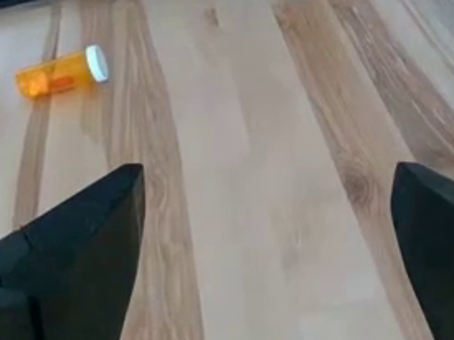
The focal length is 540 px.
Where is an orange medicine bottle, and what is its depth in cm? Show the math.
Location: (76, 68)
Endpoints: (20, 90), (105, 60)
Size in pixels = sqrt((105 - 20)^2 + (90 - 60)^2) = 90 px
True size: about 6.7 cm
Distance = focal length * true size / size in pixels = 540 * 6.7 / 90 = 40.2 cm
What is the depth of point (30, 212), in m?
0.326
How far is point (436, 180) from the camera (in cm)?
9.5
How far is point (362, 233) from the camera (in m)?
0.277
